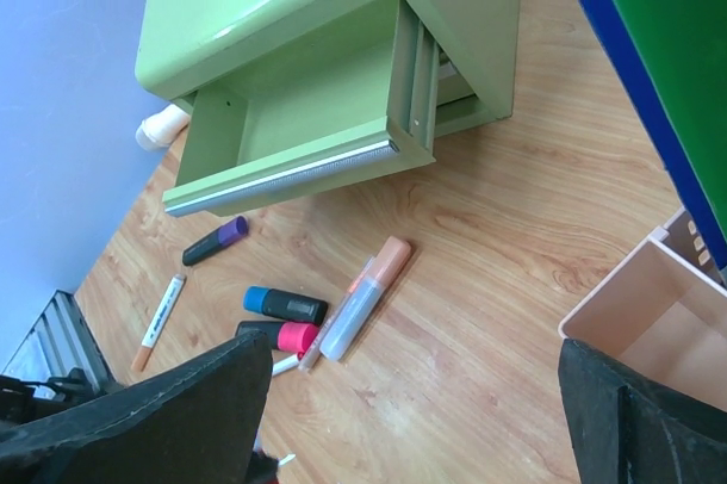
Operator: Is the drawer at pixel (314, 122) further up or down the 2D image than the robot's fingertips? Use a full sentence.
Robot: In the 2D image, the drawer at pixel (314, 122) appears further up.
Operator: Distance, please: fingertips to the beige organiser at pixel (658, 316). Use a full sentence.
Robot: Right now, the beige organiser at pixel (658, 316) is 211 mm from the gripper tips.
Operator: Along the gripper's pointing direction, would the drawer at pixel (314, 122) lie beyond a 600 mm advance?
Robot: No.
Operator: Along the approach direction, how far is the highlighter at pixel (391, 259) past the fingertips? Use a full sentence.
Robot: Counting only the direction the gripper points, the highlighter at pixel (391, 259) is ahead of the jaw tips by 206 mm.
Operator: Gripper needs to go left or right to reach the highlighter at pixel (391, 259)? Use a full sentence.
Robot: With the gripper as reference, the highlighter at pixel (391, 259) sits to the left.
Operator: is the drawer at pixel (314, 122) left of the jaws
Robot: Yes.
